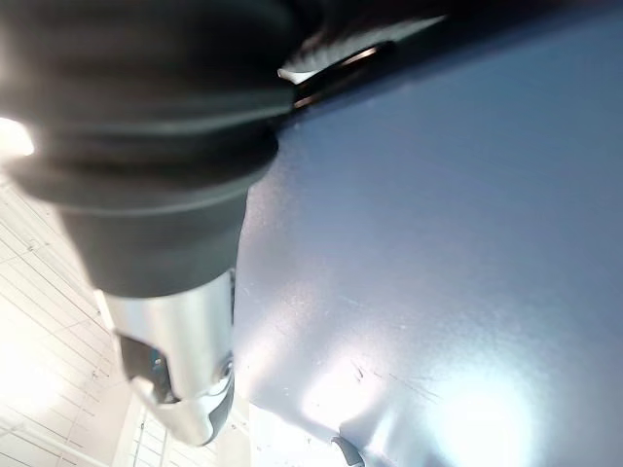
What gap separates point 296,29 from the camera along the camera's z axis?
63 mm

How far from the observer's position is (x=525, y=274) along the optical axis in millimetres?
86

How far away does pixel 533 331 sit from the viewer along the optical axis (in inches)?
3.84

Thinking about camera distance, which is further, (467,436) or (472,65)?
(467,436)

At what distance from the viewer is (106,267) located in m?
0.08

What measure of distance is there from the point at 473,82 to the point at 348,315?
10.1 centimetres

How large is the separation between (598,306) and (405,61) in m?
0.08

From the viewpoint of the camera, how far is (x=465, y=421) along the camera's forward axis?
0.502 feet

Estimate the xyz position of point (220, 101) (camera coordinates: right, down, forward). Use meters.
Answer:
(-0.015, -0.029, 0.060)

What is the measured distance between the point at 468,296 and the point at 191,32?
10.3 cm

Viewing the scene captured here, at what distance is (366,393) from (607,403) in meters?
0.11

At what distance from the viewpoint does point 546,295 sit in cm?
8.7

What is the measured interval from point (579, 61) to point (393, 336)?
10.7 cm

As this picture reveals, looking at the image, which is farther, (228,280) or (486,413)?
(486,413)

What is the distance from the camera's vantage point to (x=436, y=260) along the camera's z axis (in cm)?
9.7

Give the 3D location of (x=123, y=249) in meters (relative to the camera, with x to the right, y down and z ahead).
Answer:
(-0.043, 0.000, 0.076)

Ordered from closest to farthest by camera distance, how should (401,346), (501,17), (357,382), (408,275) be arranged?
(501,17), (408,275), (401,346), (357,382)

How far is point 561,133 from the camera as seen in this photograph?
62mm

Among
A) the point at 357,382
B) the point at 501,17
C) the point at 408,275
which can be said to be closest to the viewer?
the point at 501,17

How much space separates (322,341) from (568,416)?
10.4cm

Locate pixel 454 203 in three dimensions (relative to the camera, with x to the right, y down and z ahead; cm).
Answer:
(4.2, -1.2, 8.3)

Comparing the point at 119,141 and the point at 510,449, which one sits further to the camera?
the point at 510,449

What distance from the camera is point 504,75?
61 mm
